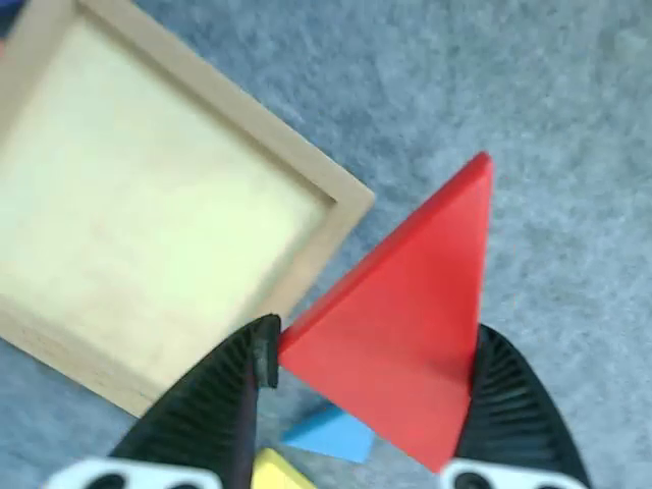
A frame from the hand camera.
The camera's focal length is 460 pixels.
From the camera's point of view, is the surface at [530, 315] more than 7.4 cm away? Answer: Yes.
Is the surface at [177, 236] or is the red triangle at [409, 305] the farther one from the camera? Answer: The surface at [177, 236], I'd say.
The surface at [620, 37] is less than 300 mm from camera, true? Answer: Yes.
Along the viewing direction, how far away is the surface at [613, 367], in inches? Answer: It's 7.5 in away.
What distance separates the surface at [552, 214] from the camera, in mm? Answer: Estimated at 175 mm.
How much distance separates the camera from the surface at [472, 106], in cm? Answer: Roughly 16.4 cm from the viewpoint.
